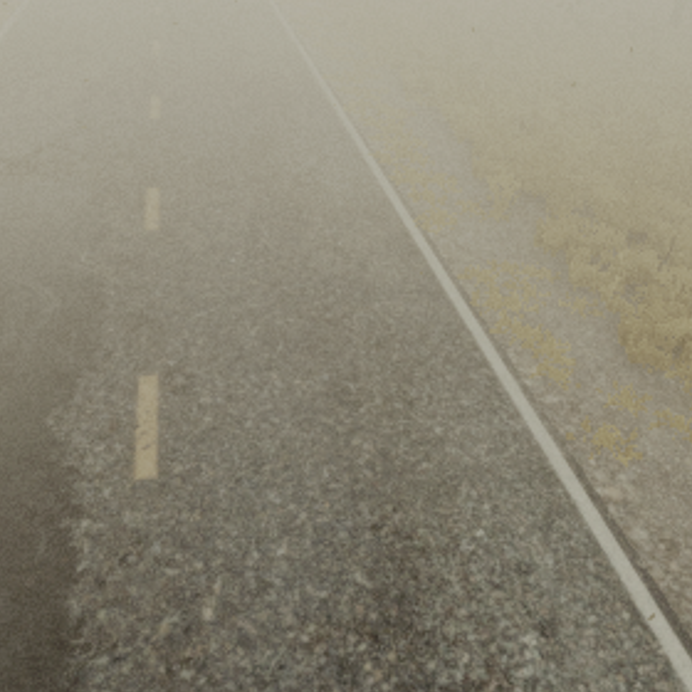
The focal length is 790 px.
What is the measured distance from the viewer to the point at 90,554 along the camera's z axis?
6.45m

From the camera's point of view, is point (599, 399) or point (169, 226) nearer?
point (599, 399)

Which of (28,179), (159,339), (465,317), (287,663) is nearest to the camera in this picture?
(287,663)

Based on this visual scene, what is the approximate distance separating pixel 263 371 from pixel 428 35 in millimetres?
18226

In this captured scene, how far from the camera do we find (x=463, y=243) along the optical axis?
463 inches

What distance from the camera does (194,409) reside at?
792 centimetres

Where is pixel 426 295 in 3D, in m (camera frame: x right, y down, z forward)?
(1.07, -0.67, 10.02)

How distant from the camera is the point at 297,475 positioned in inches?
281

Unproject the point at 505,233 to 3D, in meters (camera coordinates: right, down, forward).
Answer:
(2.54, -1.79, 12.10)

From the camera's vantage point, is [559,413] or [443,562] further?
[559,413]

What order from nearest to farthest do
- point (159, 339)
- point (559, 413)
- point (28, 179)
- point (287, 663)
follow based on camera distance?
point (287, 663) → point (559, 413) → point (159, 339) → point (28, 179)

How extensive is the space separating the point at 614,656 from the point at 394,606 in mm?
1623

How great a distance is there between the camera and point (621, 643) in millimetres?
5732

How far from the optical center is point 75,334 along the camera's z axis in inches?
354

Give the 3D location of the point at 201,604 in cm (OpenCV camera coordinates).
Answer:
(-96, 180, 604)

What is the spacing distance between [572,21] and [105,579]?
88.3 feet

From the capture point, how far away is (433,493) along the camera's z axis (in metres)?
6.99

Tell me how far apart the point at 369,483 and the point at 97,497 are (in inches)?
85.9

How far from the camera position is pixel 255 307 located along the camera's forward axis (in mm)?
9533

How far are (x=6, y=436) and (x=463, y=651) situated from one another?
444cm

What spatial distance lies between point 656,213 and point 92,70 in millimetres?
12552

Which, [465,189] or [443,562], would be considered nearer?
[443,562]

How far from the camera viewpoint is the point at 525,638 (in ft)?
18.9
